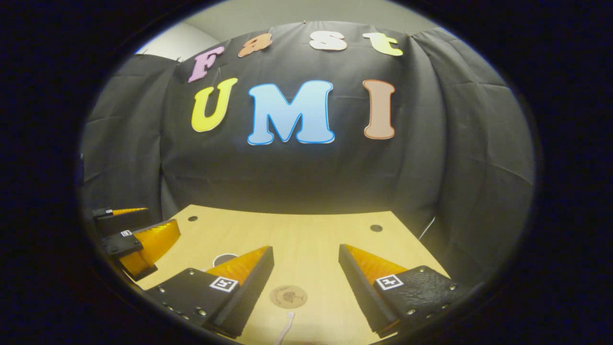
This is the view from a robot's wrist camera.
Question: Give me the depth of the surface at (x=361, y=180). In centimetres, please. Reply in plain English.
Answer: It's roughly 65.5 centimeters from the lens.

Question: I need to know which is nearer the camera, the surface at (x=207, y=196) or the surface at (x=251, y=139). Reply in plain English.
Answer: the surface at (x=251, y=139)

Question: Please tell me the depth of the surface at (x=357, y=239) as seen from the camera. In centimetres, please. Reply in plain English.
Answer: 49.3 centimeters, roughly.

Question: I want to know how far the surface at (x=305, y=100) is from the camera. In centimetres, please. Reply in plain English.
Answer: That's 56.1 centimeters.

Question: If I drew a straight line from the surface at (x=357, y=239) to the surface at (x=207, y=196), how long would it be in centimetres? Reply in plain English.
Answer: I get 77.4 centimeters.

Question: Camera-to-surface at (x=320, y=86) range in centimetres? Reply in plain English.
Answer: Roughly 54.6 centimeters.

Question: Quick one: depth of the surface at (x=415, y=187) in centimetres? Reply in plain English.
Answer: Depth: 61.0 centimeters.

